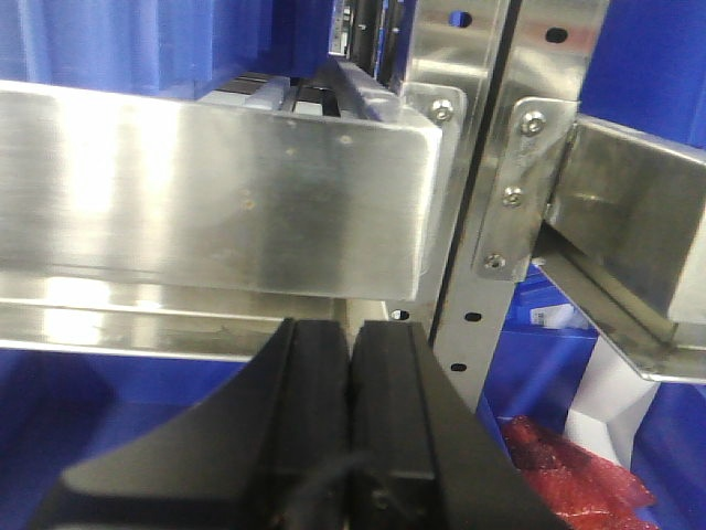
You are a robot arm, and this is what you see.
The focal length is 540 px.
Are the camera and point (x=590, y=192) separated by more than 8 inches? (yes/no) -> Yes.
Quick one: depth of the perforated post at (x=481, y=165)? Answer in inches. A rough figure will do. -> 13 inches.
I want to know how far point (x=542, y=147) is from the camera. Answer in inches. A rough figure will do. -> 13 inches.
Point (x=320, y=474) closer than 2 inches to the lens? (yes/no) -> No.
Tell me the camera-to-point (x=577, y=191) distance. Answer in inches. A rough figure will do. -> 13 inches.
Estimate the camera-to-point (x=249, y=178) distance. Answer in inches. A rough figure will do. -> 8 inches.
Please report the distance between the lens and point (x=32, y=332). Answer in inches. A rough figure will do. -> 9 inches.
